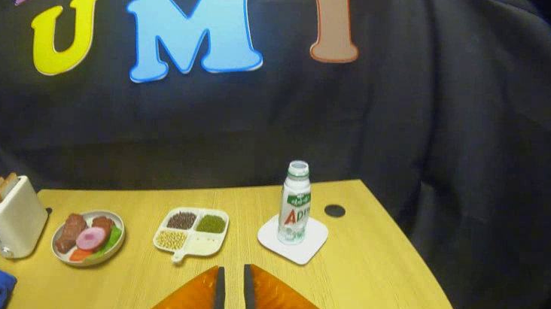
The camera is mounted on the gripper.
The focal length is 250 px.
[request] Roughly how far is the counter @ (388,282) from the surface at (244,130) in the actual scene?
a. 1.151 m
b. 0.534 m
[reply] b
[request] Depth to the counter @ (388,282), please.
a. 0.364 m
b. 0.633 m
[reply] a
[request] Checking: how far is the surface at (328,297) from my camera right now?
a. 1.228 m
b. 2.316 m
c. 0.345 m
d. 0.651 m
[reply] c
